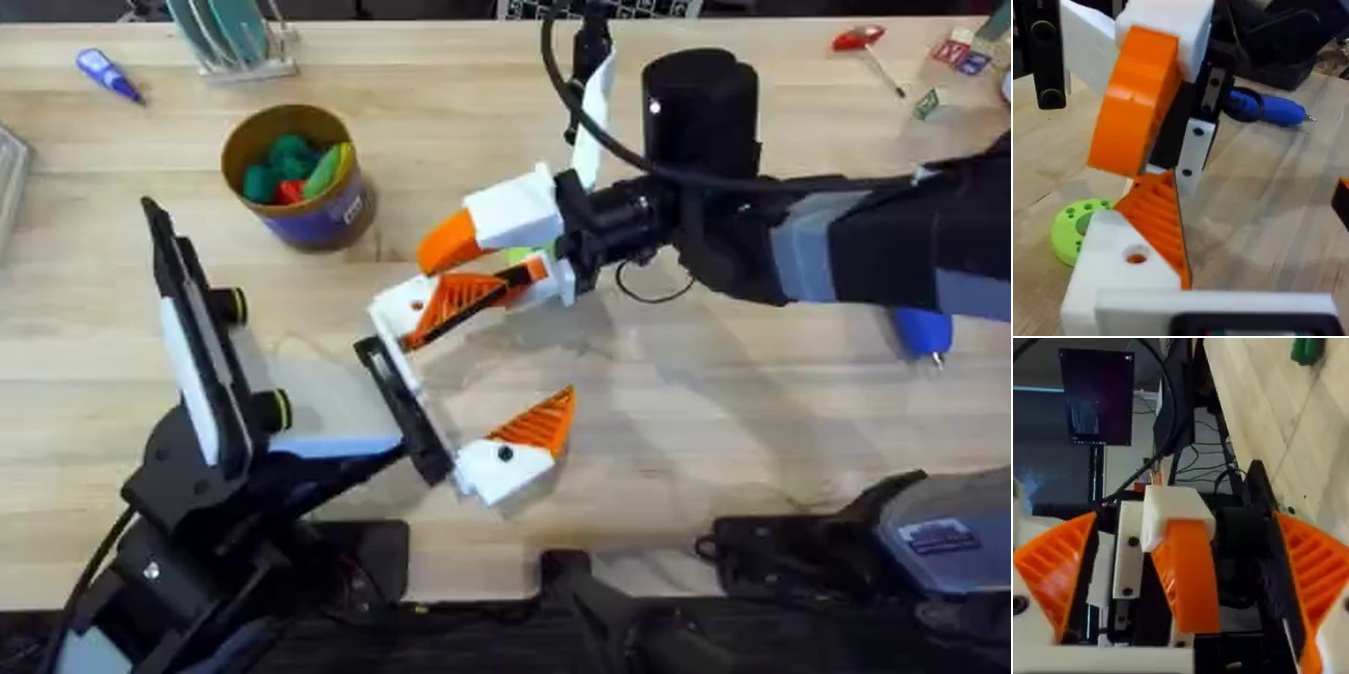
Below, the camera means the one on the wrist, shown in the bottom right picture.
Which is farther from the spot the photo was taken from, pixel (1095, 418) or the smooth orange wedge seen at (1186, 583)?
Pixel (1095, 418).
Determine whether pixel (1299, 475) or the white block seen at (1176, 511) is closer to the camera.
The white block seen at (1176, 511).
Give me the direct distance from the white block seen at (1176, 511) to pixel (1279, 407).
30.8 centimetres.
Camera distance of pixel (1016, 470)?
310.0 centimetres.
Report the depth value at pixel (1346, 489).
33.0 centimetres.
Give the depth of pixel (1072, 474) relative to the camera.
317.6 centimetres.
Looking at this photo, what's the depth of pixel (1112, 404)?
204.4 centimetres.
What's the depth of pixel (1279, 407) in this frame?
45.9 centimetres.
